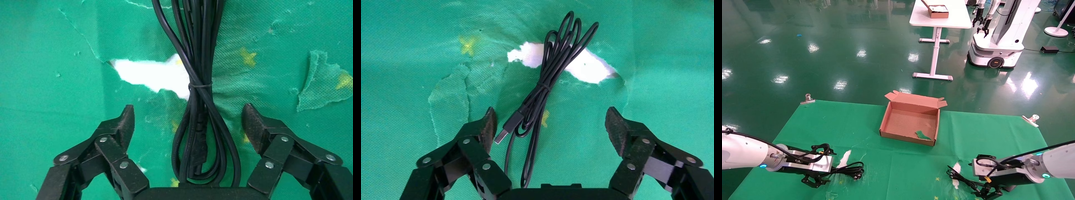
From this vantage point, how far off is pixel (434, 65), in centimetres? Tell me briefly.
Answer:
15.5 centimetres.
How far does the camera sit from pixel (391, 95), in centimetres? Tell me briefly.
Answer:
I'd estimate 15.1 centimetres.
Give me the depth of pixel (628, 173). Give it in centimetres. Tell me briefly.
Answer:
The camera is 7.8 centimetres from pixel (628, 173).
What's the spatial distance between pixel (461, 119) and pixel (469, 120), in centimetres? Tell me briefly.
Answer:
They're about 0.7 centimetres apart.
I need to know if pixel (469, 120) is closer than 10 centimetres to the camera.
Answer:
No
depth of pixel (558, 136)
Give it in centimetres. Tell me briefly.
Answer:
It's 18.7 centimetres away.
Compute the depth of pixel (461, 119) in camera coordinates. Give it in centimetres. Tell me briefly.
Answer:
I'd say 16.2 centimetres.
